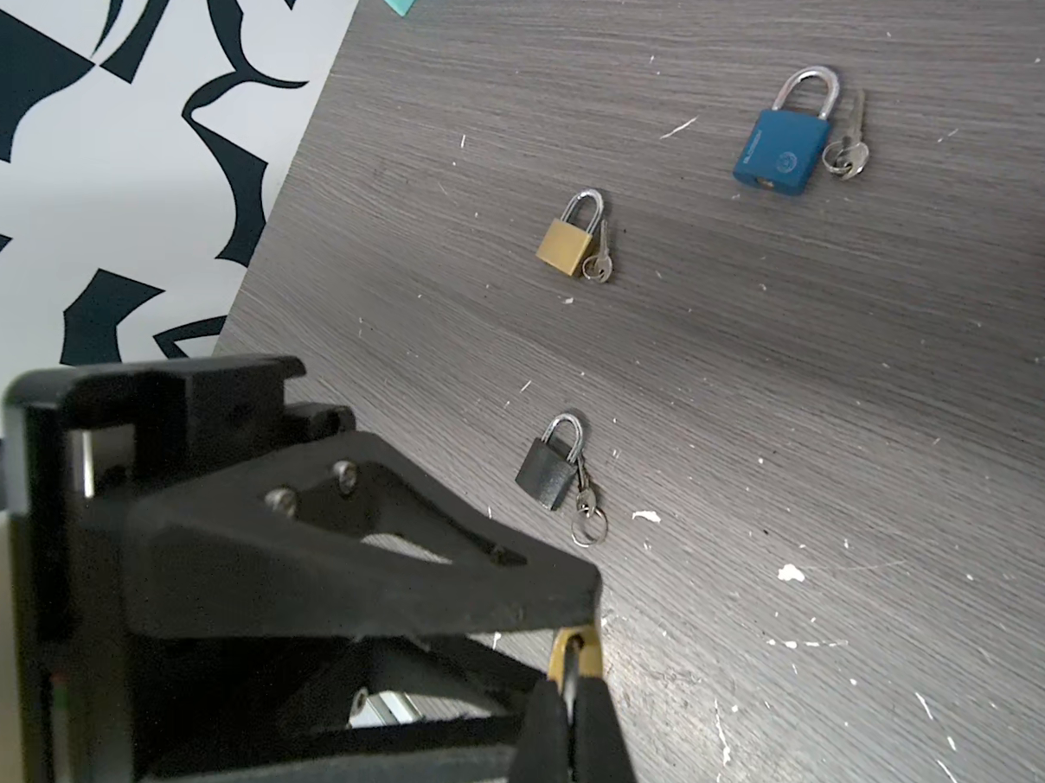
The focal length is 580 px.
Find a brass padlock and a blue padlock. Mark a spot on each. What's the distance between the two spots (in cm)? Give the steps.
Brass padlock: pixel (565, 246), depth ≈ 36.6 cm
Blue padlock: pixel (790, 135), depth ≈ 29.6 cm
Difference across the image ≈ 12.2 cm
Depth difference = 36.6 − 29.6 = 7.0 cm
Straight-line distance = √(difference across the image² + depth difference²) = √(12.2² + 7.0²) = 14.1 cm
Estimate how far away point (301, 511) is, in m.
0.12
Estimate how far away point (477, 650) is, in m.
0.14
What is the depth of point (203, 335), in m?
0.67
